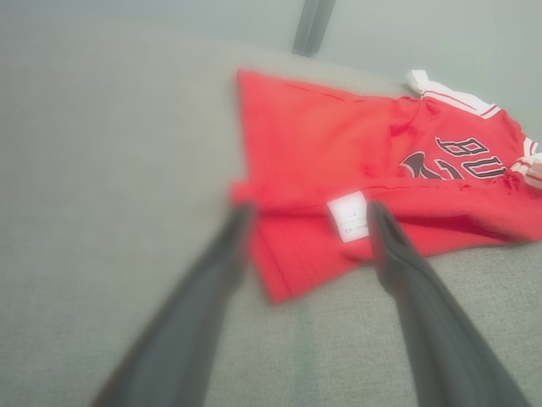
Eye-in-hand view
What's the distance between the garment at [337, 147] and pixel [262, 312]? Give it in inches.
6.1
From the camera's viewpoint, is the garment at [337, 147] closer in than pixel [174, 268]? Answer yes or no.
No.
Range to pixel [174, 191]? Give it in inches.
7.3
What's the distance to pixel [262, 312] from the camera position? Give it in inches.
6.2
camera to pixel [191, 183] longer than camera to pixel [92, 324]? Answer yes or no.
Yes.
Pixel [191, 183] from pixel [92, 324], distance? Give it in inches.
3.7
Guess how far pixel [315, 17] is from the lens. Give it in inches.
23.7
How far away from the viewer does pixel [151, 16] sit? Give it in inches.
22.6
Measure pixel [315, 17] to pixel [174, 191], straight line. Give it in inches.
24.1
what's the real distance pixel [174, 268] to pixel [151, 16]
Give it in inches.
24.5
